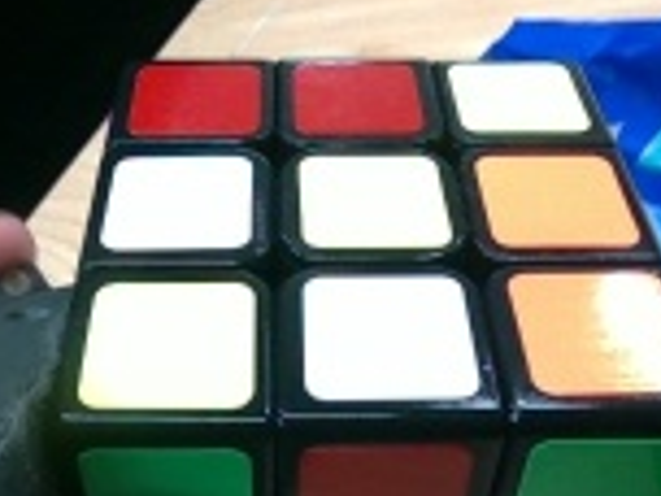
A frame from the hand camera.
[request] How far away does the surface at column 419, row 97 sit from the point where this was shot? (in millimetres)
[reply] about 107 millimetres
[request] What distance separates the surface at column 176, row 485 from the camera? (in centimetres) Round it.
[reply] about 8 centimetres
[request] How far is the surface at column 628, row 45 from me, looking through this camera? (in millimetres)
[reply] about 266 millimetres
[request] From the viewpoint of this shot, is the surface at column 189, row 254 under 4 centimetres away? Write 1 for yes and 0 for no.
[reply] 0
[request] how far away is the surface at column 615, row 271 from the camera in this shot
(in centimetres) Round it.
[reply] about 9 centimetres
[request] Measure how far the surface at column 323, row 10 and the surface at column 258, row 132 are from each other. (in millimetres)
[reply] about 355 millimetres
